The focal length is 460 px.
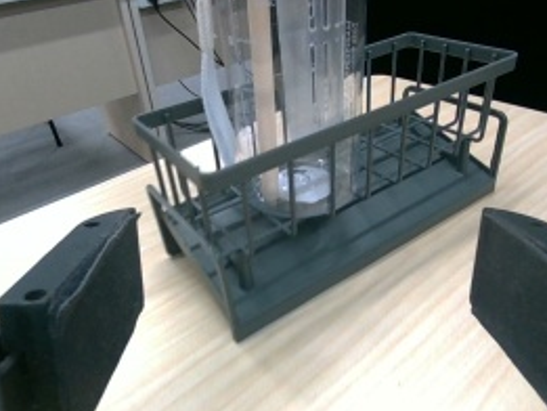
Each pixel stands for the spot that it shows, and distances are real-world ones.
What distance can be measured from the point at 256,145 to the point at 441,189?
0.160 metres

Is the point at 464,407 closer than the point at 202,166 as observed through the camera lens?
Yes

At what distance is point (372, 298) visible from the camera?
26.6cm

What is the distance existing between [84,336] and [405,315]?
21.1cm

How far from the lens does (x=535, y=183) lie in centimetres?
35.3

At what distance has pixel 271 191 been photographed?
25.2 centimetres

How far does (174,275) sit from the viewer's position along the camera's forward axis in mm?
294

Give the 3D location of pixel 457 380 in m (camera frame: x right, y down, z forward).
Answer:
(0.088, 0.084, 0.218)

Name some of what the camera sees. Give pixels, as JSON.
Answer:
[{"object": "clear container", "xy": [319, 45]}, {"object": "wire basket", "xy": [411, 107]}]

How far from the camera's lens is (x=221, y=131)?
0.227 m

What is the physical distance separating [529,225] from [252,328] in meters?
0.180

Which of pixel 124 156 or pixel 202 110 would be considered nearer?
pixel 202 110

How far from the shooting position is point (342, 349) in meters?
0.237

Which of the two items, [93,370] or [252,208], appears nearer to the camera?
[93,370]

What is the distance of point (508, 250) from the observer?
0.288 feet

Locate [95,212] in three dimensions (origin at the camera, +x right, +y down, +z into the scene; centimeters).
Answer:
(-14.4, 0.6, 36.5)

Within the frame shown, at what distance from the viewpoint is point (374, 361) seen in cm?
23.0

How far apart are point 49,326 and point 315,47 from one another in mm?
177
